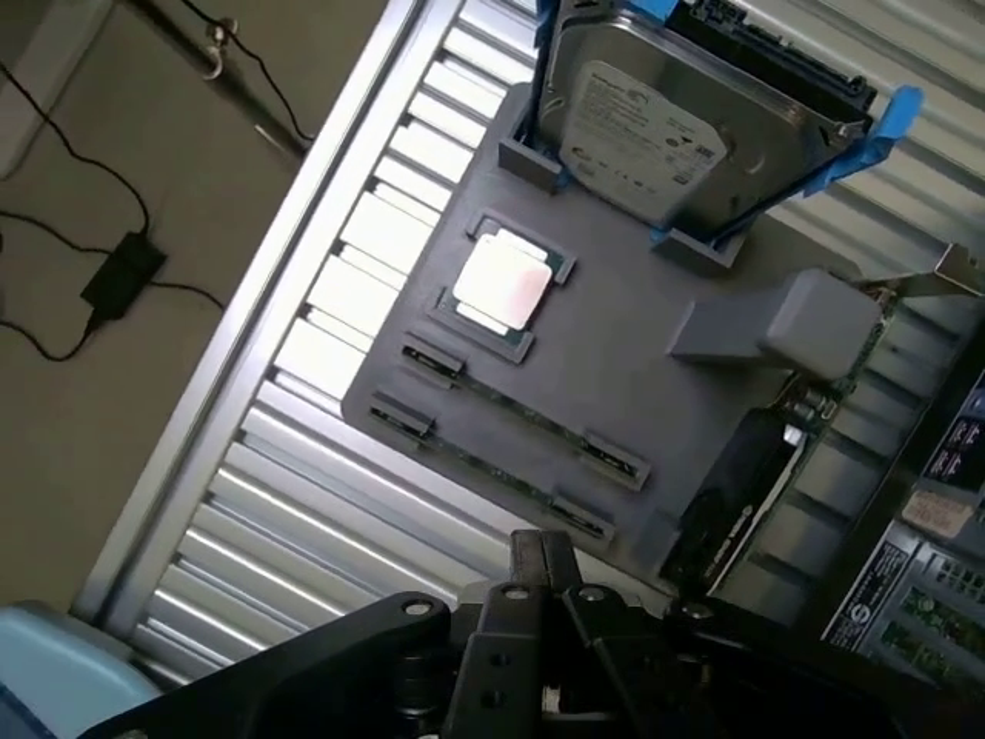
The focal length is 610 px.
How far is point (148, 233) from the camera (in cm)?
118.4
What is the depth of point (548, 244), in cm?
31.5
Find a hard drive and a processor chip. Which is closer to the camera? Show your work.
Hard drive: at (688, 119), depth ≈ 20.7 cm
Processor chip: at (504, 277), depth ≈ 31.3 cm
Compare the depths: 20.7 < 31.3
Answer: hard drive
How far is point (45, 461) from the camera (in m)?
1.219
